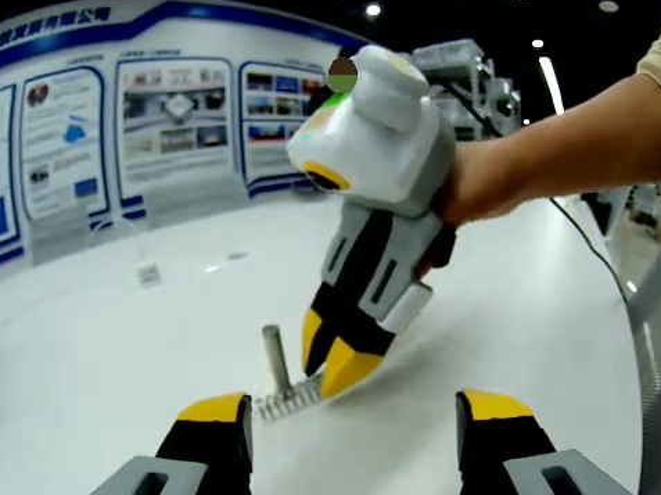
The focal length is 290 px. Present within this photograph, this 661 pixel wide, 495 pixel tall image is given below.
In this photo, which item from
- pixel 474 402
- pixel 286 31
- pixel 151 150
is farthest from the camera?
pixel 286 31

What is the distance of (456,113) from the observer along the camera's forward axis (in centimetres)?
207.2

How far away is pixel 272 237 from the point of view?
0.641m

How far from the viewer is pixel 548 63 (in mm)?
2847

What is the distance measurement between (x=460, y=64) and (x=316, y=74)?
52.09 inches

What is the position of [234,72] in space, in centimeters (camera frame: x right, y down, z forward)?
(-77.1, -137.7, 194.0)

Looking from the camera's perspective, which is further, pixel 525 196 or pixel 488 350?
pixel 488 350

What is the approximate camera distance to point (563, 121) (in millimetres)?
135

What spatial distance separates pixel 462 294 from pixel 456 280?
4.2 centimetres

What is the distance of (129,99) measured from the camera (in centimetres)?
146.2

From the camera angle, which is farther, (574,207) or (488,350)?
(574,207)

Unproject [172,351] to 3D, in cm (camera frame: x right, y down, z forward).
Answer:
(-15.6, 9.9, 24.5)

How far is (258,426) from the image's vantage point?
16.5cm

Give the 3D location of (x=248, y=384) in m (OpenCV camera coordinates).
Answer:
(-0.065, 0.106, 0.205)

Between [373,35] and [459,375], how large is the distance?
3711 millimetres

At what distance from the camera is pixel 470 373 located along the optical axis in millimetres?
194

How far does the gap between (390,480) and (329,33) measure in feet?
10.668

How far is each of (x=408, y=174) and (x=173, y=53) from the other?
2.326m

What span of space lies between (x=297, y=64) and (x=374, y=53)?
8.889 feet

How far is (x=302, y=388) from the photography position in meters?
0.198

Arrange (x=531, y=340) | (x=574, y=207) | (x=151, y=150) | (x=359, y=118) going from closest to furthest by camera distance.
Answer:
(x=359, y=118) < (x=531, y=340) < (x=574, y=207) < (x=151, y=150)

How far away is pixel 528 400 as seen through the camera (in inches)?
6.02

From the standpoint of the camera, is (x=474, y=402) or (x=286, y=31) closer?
(x=474, y=402)
